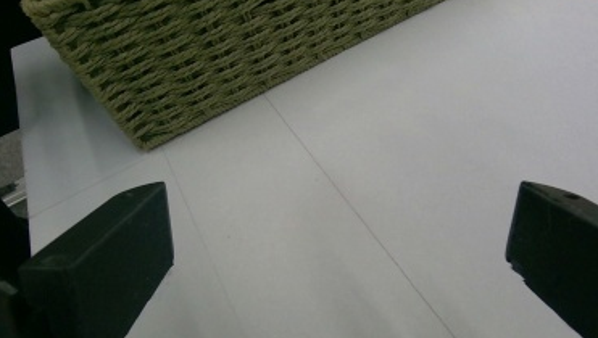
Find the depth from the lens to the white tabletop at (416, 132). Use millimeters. 248mm
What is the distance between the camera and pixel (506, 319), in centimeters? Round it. 17cm
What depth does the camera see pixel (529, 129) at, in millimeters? 234mm
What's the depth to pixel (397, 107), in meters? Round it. 0.26m
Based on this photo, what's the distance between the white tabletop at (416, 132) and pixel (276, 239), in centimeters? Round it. 12cm
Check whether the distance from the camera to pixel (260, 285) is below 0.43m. yes
